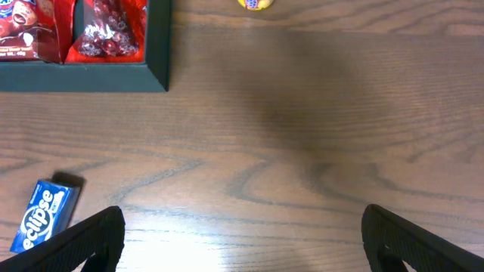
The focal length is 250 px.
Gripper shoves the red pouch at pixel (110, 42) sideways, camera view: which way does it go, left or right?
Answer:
left
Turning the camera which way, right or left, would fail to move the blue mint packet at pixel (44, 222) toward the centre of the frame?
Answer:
right
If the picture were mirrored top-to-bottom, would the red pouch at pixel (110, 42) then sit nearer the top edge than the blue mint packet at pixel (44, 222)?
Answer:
no
